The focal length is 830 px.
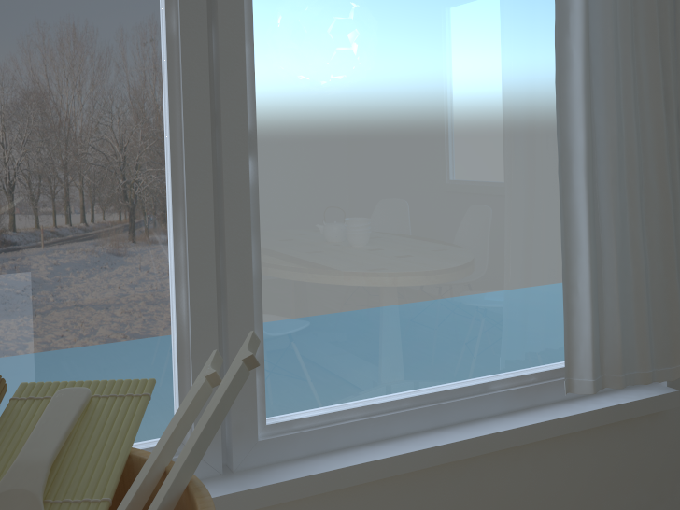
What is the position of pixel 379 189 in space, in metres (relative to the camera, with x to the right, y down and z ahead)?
(0.10, -0.17, 2.16)

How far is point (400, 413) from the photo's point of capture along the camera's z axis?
2.22 meters

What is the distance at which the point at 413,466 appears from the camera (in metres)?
2.12

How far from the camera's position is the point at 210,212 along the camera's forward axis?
1.94 m

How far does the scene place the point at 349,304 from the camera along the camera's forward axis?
2160mm

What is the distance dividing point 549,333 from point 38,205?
145cm

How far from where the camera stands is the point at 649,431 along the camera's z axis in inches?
99.5

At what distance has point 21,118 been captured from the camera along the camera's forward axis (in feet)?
5.84

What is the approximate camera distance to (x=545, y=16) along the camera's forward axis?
2.33m

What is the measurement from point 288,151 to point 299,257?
27cm

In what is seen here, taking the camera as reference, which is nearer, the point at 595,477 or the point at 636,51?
the point at 636,51

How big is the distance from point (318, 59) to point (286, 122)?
0.18 m

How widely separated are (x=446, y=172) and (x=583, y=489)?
101 cm

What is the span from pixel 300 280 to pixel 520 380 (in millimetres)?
748

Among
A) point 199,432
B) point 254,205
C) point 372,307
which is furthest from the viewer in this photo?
point 372,307

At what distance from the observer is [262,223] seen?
6.68 ft

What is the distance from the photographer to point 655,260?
7.61ft

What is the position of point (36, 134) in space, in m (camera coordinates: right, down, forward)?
(-0.65, -0.26, 1.80)

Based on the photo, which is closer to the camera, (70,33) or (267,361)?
(70,33)

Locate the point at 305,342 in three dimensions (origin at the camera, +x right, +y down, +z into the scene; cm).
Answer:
(-8, 22, 212)

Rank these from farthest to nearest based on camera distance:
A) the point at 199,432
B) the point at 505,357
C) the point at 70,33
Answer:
the point at 505,357 → the point at 70,33 → the point at 199,432

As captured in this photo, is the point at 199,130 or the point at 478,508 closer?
the point at 199,130

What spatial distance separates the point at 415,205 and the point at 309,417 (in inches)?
23.9
